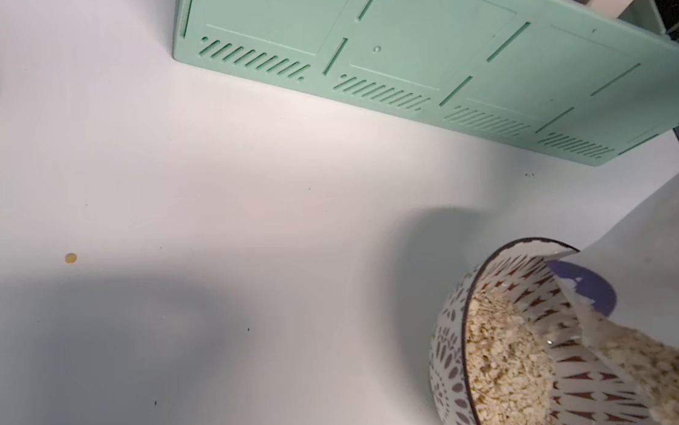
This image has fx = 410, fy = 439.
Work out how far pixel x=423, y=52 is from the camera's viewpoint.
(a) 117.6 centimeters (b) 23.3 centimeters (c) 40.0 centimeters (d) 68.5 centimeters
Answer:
b
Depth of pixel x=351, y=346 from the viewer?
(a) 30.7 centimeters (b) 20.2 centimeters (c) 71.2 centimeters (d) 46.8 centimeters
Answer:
b
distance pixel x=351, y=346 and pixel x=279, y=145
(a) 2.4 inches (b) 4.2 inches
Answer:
b
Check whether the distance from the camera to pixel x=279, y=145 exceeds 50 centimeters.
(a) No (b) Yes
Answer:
a
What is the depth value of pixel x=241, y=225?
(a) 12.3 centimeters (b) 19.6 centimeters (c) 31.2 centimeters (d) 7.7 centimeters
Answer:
b
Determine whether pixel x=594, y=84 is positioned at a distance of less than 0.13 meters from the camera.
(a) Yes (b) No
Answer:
b
